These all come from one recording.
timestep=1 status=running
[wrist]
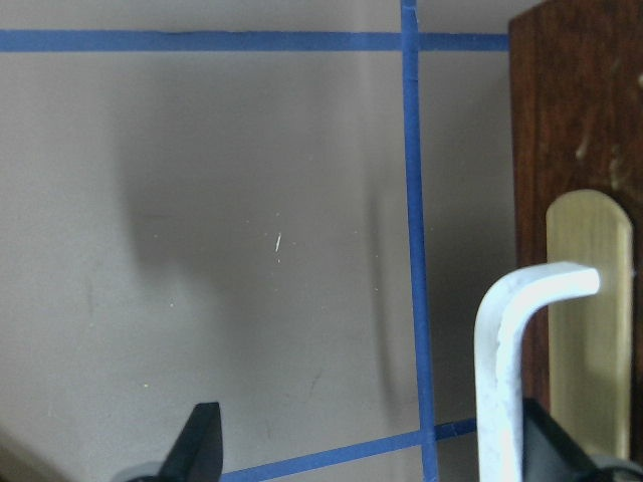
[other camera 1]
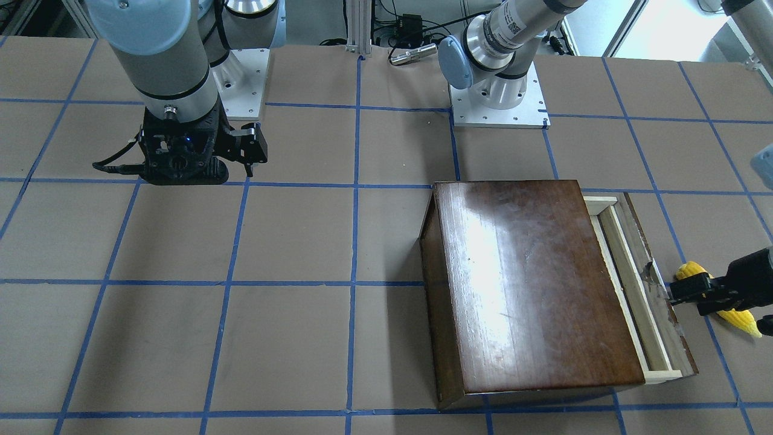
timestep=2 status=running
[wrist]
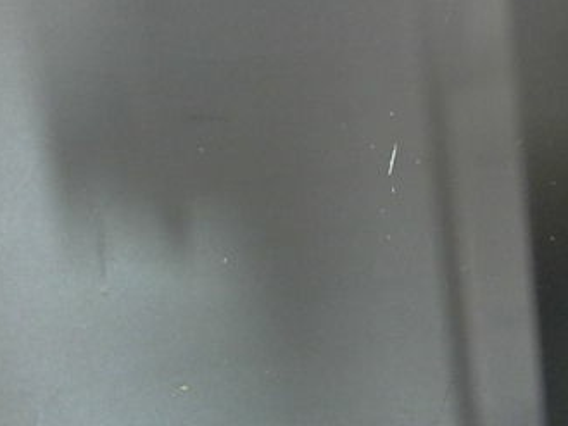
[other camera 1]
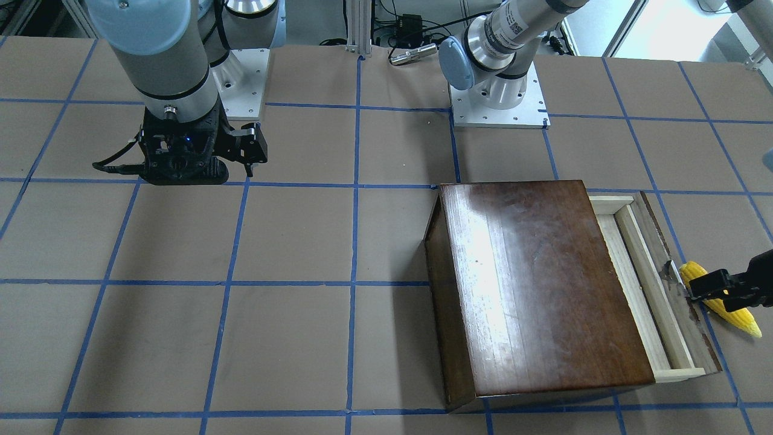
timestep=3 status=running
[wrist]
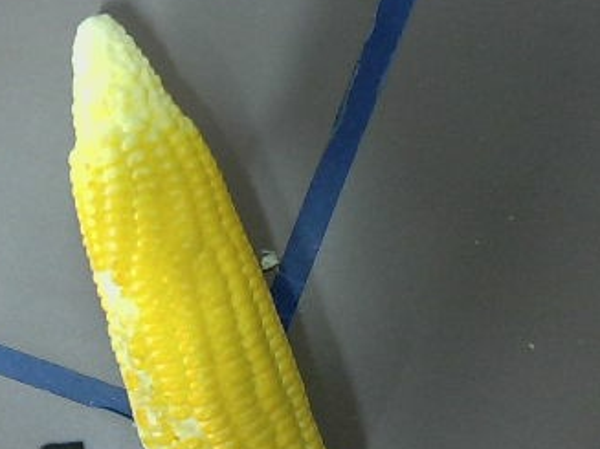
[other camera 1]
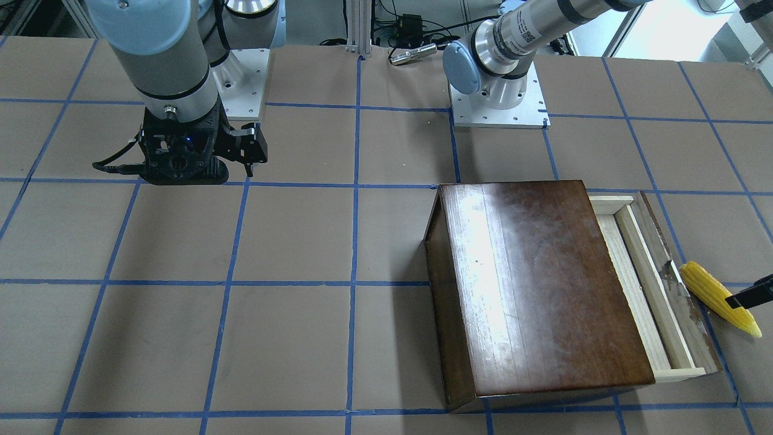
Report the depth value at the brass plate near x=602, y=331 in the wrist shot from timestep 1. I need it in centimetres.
Depth: 14.3 cm.
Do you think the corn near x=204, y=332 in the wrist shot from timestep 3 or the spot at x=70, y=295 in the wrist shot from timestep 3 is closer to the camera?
the corn near x=204, y=332 in the wrist shot from timestep 3
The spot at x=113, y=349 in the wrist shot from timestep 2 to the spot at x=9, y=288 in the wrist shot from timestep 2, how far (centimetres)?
It's about 3.9 cm.
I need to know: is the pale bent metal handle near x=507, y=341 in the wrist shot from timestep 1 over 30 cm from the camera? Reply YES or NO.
NO
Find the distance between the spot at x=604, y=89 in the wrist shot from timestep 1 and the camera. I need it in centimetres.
It's 14.3 cm away.
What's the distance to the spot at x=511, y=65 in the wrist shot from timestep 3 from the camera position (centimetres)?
It's 27.1 cm away.
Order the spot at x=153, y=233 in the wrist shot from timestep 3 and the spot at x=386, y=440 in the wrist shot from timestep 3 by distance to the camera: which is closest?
the spot at x=153, y=233 in the wrist shot from timestep 3
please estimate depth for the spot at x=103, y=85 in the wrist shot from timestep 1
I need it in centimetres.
Looks like 22.9 cm.
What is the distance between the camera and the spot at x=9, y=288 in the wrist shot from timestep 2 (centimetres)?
Its depth is about 26.9 cm.
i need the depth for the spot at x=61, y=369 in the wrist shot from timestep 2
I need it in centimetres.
27.8 cm.
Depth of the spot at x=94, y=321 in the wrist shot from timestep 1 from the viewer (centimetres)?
About 24.8 cm from the camera.
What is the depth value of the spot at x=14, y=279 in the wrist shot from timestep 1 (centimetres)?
23.3 cm, roughly.
